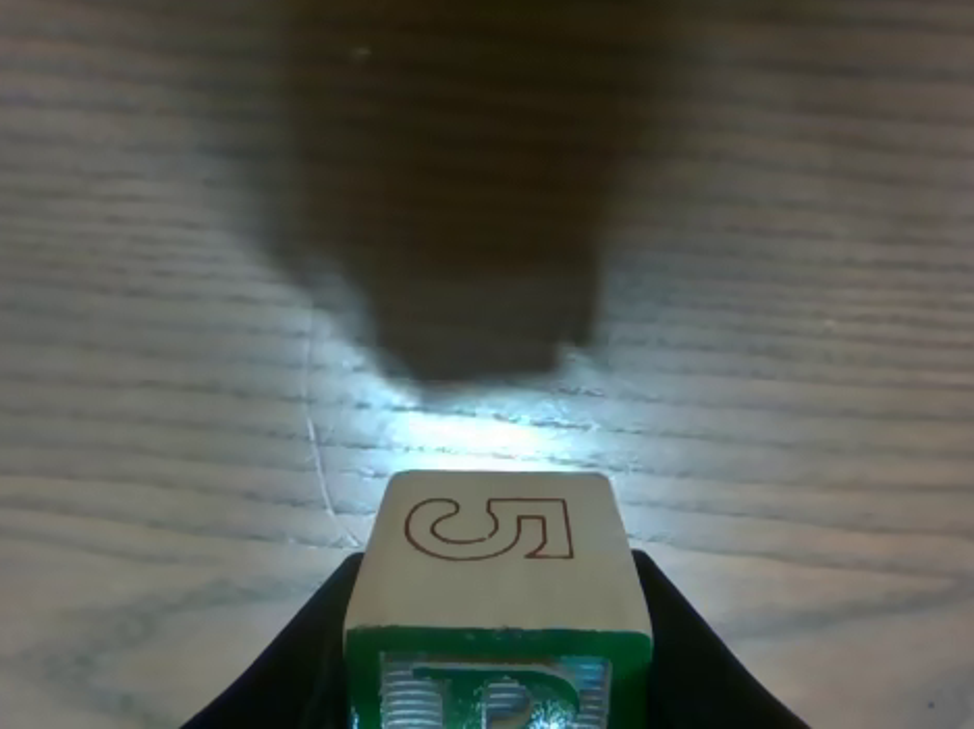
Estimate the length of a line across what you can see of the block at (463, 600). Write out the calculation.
Real size ~ 3.2 cm
Edges: (352, 600), (644, 600)
Size in the image = 644 - 352 = 292 px
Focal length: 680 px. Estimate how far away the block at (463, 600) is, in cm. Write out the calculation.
Distance = focal length * real size / size in the image = 680 * 3.2 / 292 = 7.5 cm
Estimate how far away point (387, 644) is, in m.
0.071
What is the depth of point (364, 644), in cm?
7.1
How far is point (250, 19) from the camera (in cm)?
9.1
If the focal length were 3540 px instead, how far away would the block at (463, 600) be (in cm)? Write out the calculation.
Distance = focal length * real size / size in the image = 3540 * 3.2 / 292 = 38.8 cm
